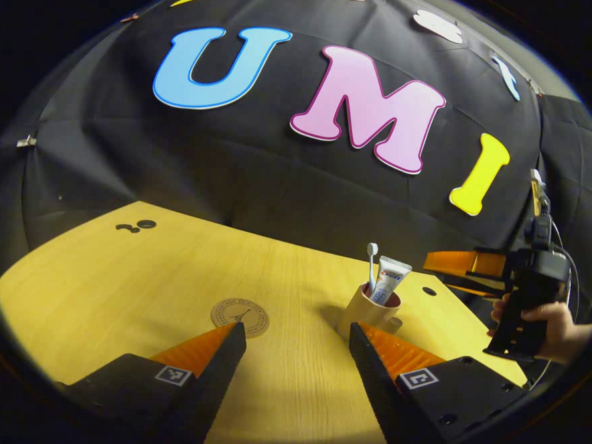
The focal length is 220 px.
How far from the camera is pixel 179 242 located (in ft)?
1.391

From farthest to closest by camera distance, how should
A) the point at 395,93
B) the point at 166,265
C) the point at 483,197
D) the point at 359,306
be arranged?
the point at 483,197
the point at 395,93
the point at 166,265
the point at 359,306

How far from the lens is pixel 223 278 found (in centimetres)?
36.2

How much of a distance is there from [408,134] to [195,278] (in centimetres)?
58.0

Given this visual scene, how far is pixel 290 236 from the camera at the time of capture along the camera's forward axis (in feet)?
1.863

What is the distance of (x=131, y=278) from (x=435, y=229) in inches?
29.58

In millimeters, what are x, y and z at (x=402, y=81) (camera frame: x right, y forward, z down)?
(256, 373, -403)

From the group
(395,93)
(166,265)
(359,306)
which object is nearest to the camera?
(359,306)

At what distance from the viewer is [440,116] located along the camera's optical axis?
15.97 inches

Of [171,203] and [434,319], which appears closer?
[434,319]

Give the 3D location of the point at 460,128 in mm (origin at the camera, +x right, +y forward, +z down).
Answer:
(455, 415, -308)

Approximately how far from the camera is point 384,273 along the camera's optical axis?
0.251 metres

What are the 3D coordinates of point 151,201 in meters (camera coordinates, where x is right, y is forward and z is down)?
(-0.427, 0.530, -0.073)

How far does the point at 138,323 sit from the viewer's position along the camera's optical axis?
0.198 metres

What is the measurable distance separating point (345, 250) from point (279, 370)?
0.427 m

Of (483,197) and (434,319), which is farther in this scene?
(483,197)

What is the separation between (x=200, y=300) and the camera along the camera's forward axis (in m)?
0.291

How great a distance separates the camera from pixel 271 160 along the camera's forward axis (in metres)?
0.473

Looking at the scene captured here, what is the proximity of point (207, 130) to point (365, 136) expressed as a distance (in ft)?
1.200

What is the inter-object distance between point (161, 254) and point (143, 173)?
0.305 m

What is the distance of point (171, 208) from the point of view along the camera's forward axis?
1.778 ft

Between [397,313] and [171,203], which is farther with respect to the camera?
[171,203]

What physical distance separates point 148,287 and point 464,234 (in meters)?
0.842
